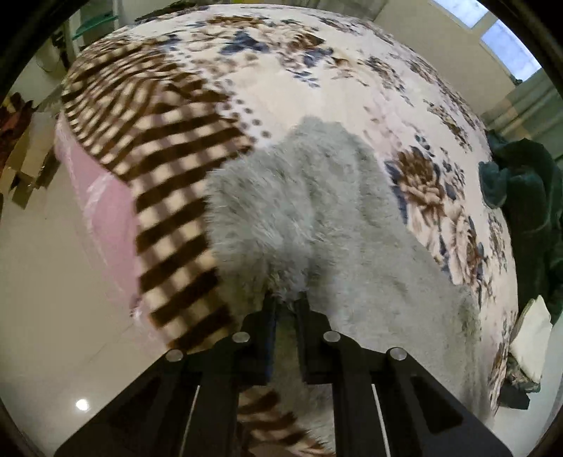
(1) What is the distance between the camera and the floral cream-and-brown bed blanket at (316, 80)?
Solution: 28.8cm
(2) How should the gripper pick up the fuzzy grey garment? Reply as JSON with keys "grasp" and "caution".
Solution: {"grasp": "pinch a raised fold of the grey fabric and lift slowly", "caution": "avoid catching the bedding underneath"}
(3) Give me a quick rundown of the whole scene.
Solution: A fluffy grey garment is lying on a bed covered with floral and checked bedding, with a dark gripper reaching in over it from the bottom of the frame. Pale shiny floor shows on the left, and dark clothing or fabric is bunched up on the right. There's a bright window at the top right.
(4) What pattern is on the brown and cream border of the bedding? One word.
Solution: Checkered
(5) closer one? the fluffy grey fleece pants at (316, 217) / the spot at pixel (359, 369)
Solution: The spot at pixel (359, 369)
